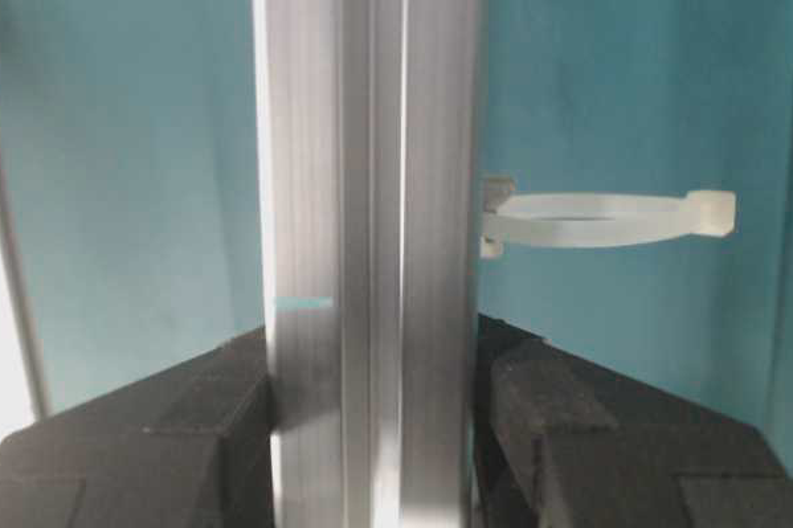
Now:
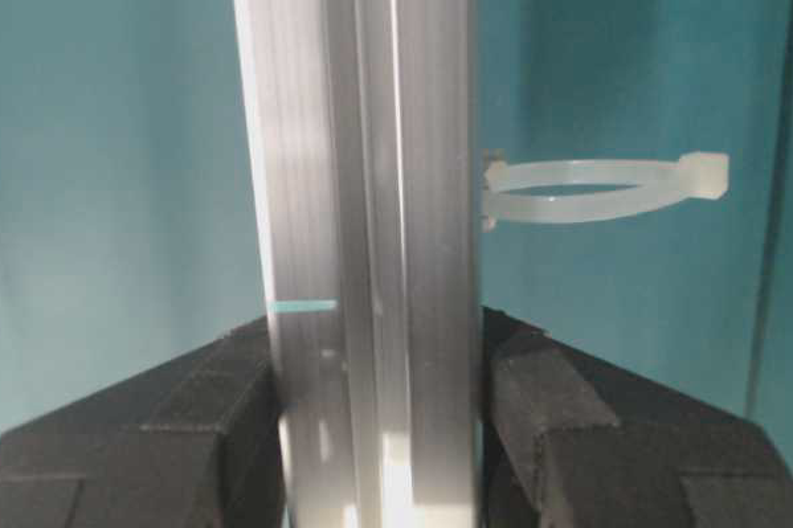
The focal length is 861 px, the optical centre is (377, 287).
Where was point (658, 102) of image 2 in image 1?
[695, 129]
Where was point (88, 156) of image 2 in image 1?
hidden
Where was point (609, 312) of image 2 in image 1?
[666, 288]
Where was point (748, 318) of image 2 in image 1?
[775, 291]
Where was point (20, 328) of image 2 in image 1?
[234, 301]
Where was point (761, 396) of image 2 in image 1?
[790, 354]
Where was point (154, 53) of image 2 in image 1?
hidden
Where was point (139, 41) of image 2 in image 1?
hidden
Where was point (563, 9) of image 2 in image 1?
[622, 66]
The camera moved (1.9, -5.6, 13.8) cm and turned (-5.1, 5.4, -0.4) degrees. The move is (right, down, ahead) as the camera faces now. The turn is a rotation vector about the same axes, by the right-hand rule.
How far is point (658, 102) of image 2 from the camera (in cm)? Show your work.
Match in image 1: (695, 129)
Lens distortion: small
Without the rotation = (695, 129) rotated by (5.1, -5.4, 0.4) degrees = (612, 56)
Shift in x = 612 - 658 = -46 px
Pixels from centre = 612 - 377 = 235 px
Depth = (focal length * move right - pixels from centre * move ahead) / shift = (861 * 1.9 - 235 * 13.8) / (-46) = (1635.9 - 3243) / (-46) = -1607.1 / (-46) = 34.9 cm
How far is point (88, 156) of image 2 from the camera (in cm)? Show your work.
Match in image 1: hidden, so can't triangulate
Estimated depth ~ 35.2 cm
